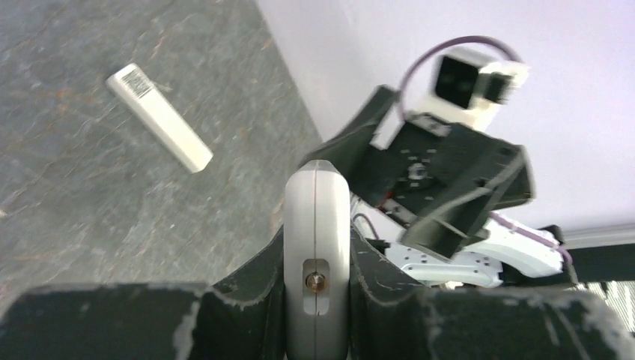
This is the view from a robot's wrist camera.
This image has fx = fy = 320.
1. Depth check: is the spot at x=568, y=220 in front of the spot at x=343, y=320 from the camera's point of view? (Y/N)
N
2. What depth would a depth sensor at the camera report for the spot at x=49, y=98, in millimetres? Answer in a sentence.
The distance between the lens and the spot at x=49, y=98 is 315 millimetres.
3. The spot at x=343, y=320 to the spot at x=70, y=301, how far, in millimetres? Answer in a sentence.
A string stretched from the spot at x=343, y=320 to the spot at x=70, y=301 would measure 59 millimetres.
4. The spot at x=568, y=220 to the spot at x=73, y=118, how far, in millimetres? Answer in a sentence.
From the spot at x=568, y=220 to the spot at x=73, y=118 it is 960 millimetres.
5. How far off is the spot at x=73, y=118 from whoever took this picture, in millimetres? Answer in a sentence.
Looking through the camera, the spot at x=73, y=118 is about 331 millimetres away.
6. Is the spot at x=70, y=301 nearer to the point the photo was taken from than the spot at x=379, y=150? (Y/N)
Y
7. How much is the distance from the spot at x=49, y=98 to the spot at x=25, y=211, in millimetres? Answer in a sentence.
distance from the spot at x=49, y=98 to the spot at x=25, y=211 is roughly 113 millimetres
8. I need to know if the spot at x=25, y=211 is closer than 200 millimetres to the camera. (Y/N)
N
